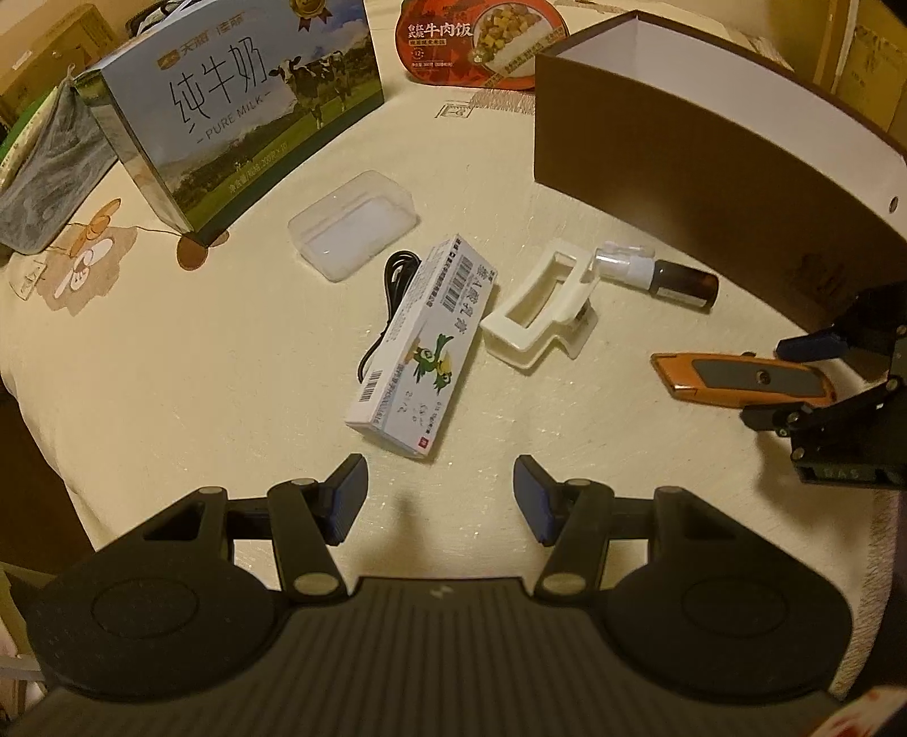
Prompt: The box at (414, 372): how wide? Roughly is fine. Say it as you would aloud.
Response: Two inches.

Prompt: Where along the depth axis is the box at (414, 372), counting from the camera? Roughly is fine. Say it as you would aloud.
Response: Eight inches.

